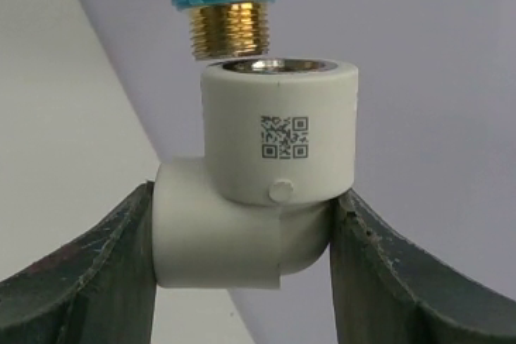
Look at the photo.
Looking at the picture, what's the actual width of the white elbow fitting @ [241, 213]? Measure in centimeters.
5 cm
